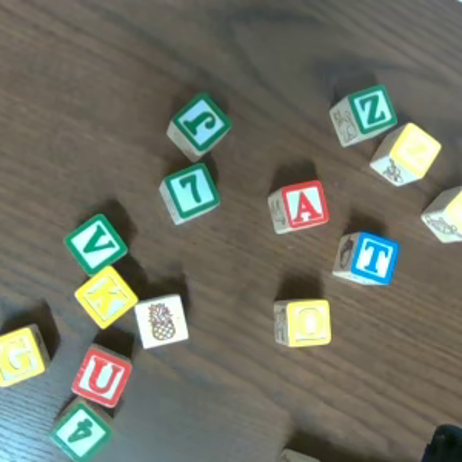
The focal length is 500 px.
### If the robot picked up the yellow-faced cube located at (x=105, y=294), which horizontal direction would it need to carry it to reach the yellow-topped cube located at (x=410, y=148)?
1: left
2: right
2: right

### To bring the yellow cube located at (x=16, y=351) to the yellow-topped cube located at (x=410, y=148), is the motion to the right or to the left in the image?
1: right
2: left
1: right

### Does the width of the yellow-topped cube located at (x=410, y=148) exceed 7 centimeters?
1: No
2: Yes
1: No

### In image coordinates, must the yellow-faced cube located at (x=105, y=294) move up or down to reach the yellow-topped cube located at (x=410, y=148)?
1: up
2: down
1: up

